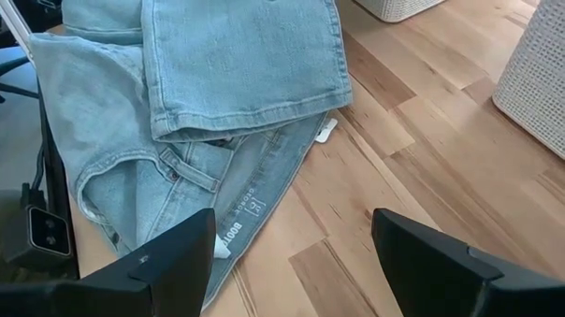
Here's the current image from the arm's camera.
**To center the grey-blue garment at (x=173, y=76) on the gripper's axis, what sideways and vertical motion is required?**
Left by 10.0 centimeters, up by 3.8 centimeters.

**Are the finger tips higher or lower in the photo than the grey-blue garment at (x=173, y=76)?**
Lower.

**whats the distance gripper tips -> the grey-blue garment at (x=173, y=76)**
22.3 centimeters.

